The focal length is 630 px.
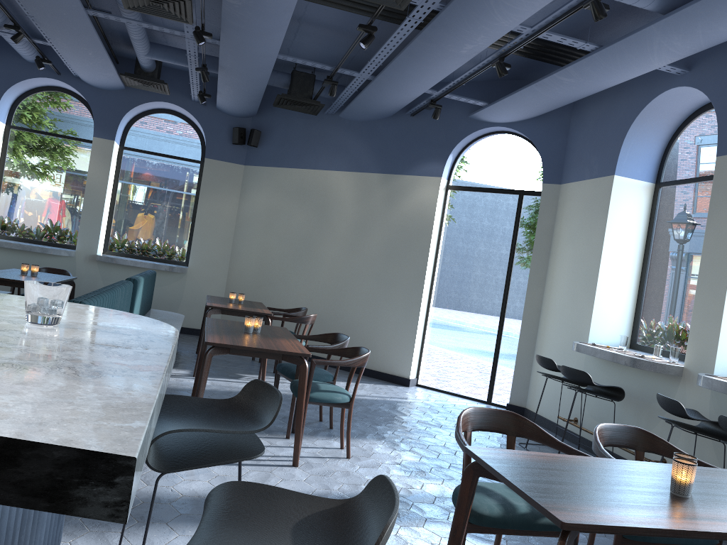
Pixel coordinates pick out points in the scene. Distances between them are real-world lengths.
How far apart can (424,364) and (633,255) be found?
295 cm

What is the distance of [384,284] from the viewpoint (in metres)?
8.24

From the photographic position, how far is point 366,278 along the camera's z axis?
8.39 metres

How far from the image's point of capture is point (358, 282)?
8.45m

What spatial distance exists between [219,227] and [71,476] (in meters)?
8.97

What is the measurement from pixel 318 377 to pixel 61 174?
6512mm

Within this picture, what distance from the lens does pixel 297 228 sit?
9.04m

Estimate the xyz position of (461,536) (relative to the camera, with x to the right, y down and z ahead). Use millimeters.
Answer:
(369, 1001, 2383)

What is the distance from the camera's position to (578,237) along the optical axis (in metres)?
6.67

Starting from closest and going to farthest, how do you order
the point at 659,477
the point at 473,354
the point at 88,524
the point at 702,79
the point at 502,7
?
the point at 659,477 → the point at 88,524 → the point at 502,7 → the point at 702,79 → the point at 473,354

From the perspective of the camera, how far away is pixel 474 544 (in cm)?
338

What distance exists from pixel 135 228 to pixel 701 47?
7.97 meters

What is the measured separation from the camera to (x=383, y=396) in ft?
23.2

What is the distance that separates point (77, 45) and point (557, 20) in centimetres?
531

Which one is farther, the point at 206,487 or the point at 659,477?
the point at 206,487

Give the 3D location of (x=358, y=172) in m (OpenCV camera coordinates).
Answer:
(-0.07, -1.36, 8.59)

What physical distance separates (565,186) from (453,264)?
1692mm

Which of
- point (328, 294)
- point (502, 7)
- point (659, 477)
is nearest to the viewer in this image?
point (659, 477)

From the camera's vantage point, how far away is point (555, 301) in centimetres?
691

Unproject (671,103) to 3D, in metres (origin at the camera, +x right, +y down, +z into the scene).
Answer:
(2.87, -1.58, 5.86)

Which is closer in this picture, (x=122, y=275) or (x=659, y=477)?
(x=659, y=477)

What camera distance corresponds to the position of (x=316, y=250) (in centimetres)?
884
